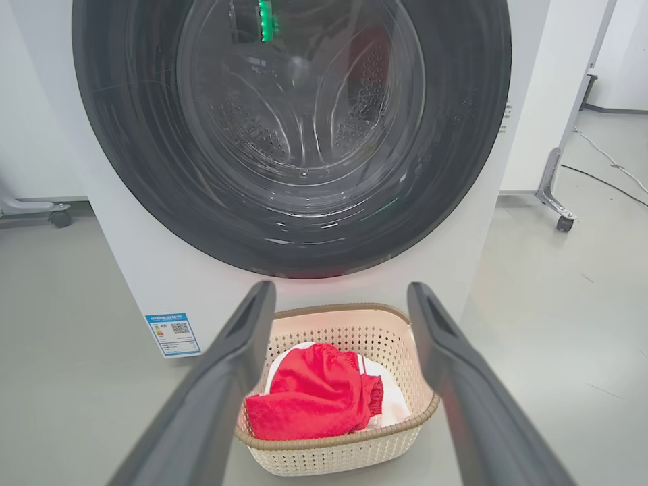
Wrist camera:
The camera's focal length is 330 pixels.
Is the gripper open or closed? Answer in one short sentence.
The gripper is open.
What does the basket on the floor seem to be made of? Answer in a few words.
Cream-coloured plastic
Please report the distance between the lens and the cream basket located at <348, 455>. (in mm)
398 mm
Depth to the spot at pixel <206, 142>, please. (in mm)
446 mm
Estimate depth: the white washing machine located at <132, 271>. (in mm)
521 mm
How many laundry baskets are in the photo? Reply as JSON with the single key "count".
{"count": 1}
